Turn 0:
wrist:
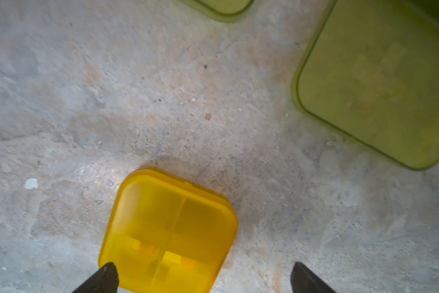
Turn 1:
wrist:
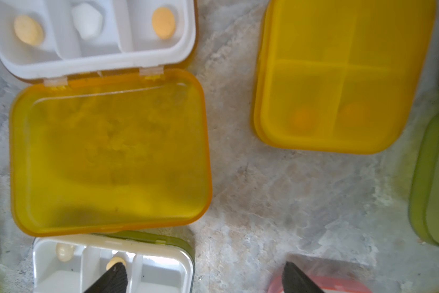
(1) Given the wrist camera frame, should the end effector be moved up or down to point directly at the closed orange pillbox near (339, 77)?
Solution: up
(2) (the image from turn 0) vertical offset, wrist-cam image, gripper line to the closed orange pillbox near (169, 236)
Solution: up by 0.8 centimetres
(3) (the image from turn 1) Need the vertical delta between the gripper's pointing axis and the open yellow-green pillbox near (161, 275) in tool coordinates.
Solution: down by 2.9 centimetres
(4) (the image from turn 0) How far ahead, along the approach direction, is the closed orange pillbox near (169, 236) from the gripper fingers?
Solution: about 1.4 centimetres
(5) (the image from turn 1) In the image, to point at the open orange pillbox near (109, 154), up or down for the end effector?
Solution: up
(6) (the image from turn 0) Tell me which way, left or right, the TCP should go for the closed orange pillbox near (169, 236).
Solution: left
